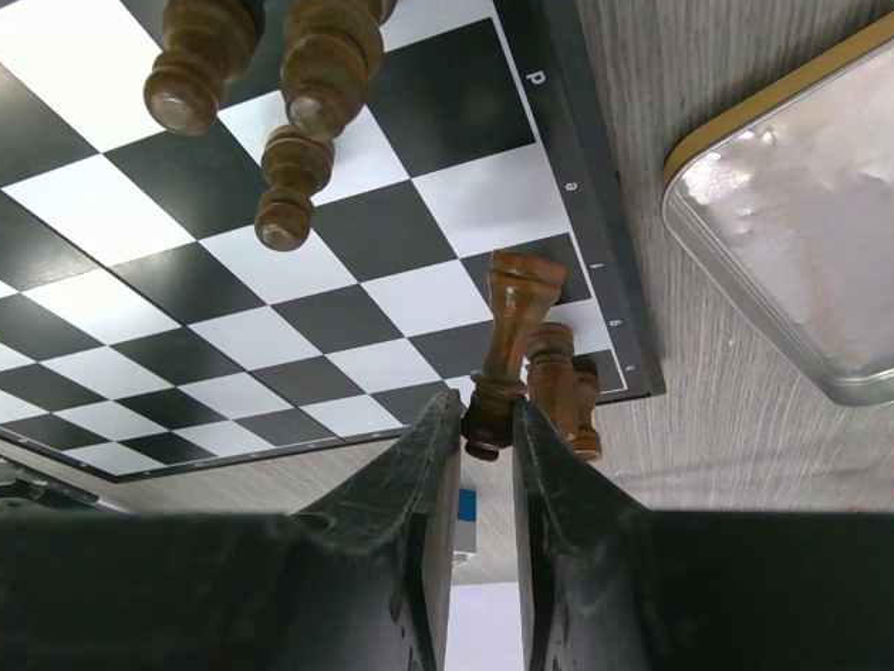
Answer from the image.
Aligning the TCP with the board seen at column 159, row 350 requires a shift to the left.
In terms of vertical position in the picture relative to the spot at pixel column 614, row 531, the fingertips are further up.
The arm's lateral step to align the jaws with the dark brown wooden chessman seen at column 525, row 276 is 0.009 m to the right.
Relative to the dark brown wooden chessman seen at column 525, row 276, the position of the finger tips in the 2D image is lower.
